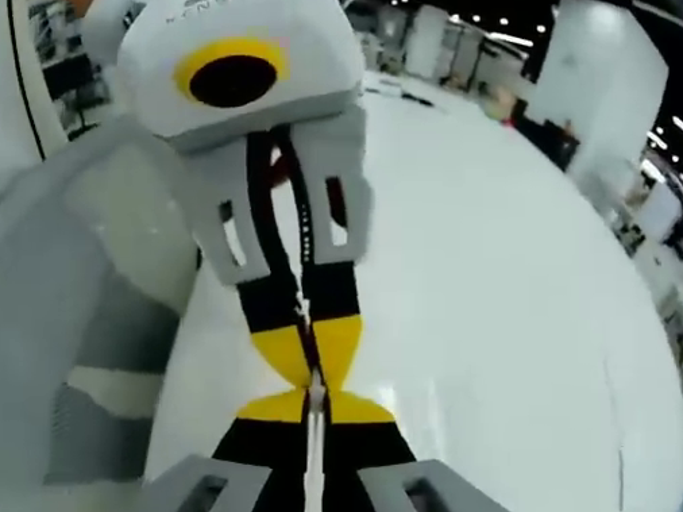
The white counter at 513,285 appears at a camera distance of thirty-six centimetres.
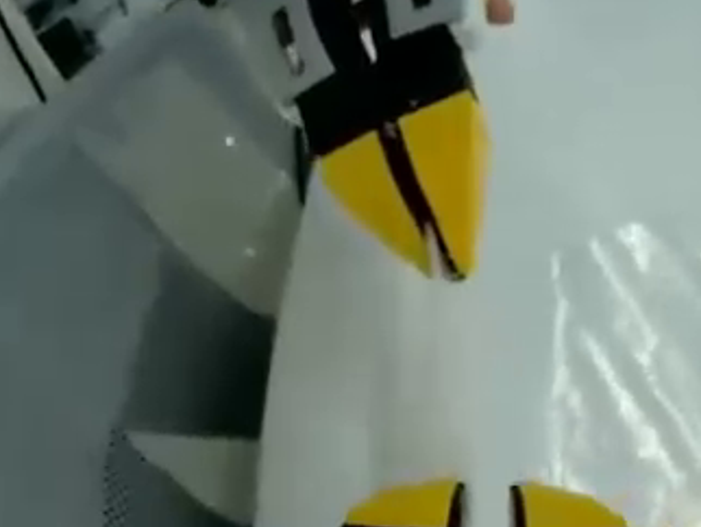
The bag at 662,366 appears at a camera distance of seventeen centimetres.
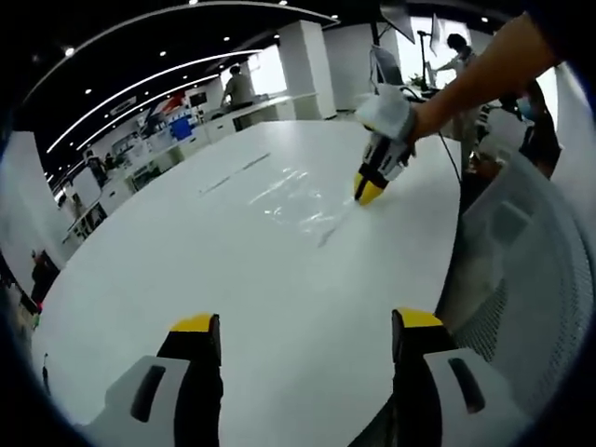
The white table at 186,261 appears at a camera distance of thirty-two centimetres.
